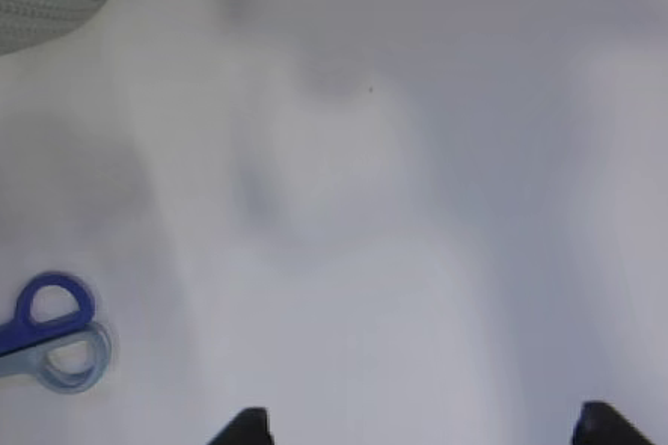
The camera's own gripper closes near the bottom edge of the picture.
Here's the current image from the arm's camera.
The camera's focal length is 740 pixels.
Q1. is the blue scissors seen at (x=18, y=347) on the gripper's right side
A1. no

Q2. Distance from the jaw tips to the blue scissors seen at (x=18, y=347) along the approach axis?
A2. 186 mm in the pointing direction.

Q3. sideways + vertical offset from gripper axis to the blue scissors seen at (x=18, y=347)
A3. Move the gripper 170 mm to the left and 91 mm down.

